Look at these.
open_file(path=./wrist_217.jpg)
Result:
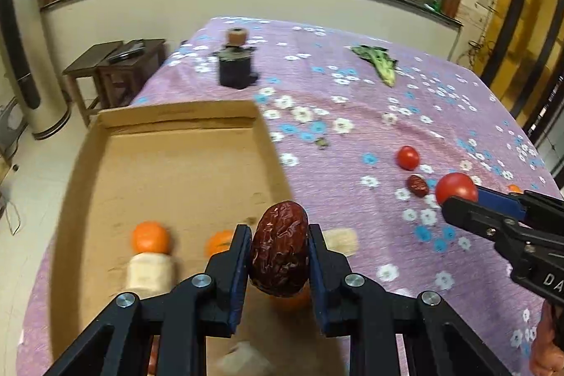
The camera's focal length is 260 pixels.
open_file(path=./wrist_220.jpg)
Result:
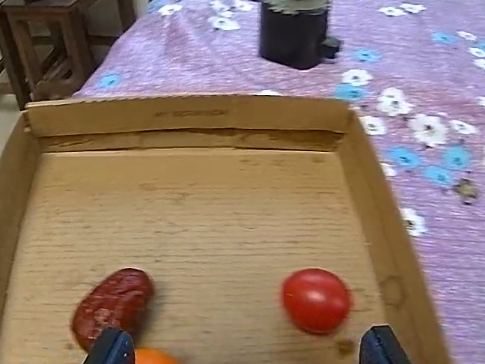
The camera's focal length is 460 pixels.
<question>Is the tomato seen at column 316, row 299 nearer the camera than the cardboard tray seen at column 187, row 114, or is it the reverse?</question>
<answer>The tomato, by the look of it.</answer>
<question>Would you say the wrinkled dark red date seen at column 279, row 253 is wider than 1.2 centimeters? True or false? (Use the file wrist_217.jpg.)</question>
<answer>true</answer>
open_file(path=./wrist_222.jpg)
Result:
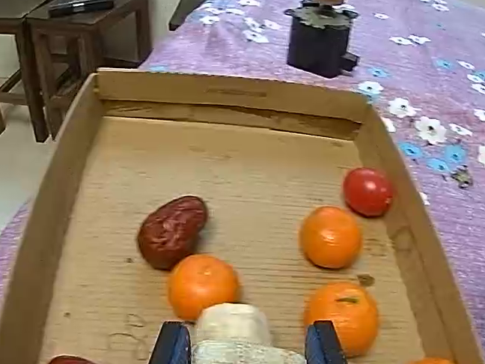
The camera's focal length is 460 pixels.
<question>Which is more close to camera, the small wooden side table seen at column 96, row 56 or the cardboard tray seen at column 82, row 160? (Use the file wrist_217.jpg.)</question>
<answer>Going with the cardboard tray.</answer>
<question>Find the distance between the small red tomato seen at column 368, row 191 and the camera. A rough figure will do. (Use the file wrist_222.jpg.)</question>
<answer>Maybe 27 centimeters.</answer>
